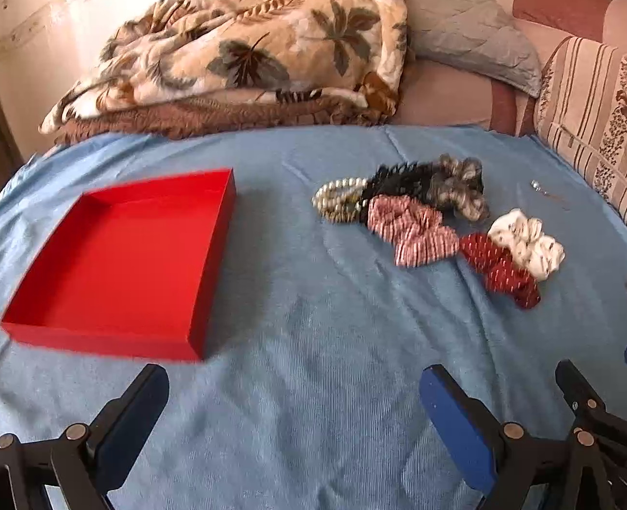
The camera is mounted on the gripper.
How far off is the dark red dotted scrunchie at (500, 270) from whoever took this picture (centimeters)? 21.8 cm
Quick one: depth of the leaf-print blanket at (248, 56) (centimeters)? 43.8 cm
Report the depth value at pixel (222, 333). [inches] 8.7 in
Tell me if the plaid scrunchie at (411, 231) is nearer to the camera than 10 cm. No
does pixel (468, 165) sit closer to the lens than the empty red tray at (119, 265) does No
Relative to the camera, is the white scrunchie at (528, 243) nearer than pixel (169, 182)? Yes
